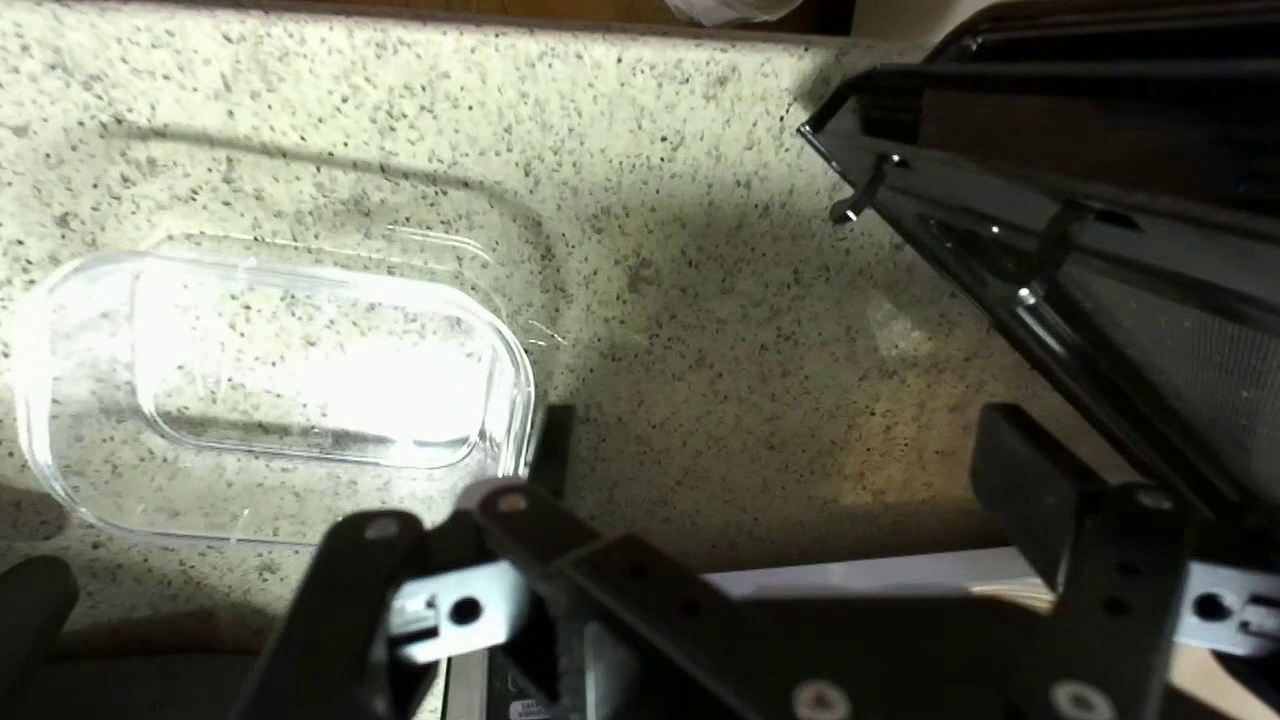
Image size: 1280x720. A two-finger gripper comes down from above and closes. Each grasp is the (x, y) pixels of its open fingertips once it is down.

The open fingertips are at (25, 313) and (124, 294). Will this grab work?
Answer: No

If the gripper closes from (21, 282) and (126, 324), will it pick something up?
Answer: Yes

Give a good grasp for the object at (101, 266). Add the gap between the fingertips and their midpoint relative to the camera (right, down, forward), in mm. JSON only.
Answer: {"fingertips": [[10, 254], [142, 359]], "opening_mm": 61, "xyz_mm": [-236, -22, 306]}

